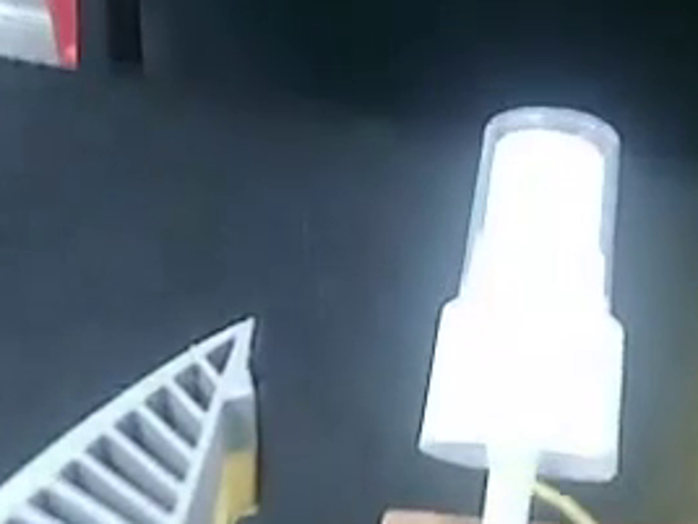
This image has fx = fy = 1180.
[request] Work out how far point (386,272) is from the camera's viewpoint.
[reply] The depth is 240 millimetres.
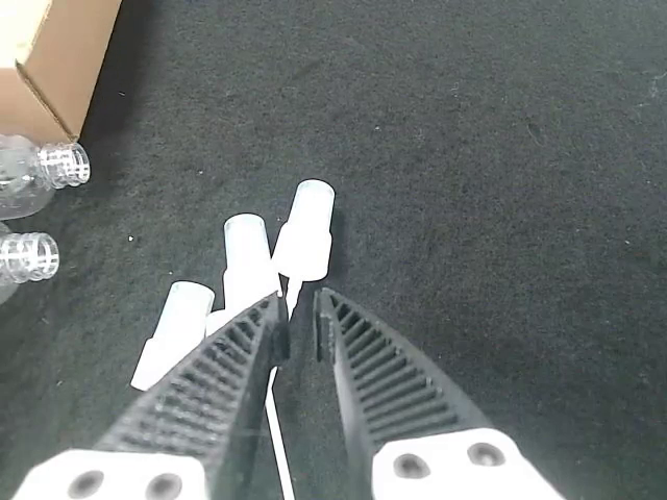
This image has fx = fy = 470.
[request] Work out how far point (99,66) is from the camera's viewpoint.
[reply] The depth is 265 millimetres.
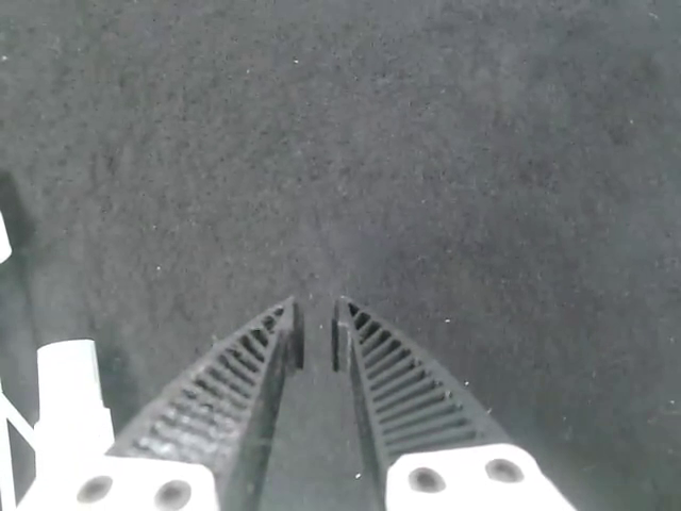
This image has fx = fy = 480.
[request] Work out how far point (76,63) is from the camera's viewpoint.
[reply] The depth is 210 millimetres.
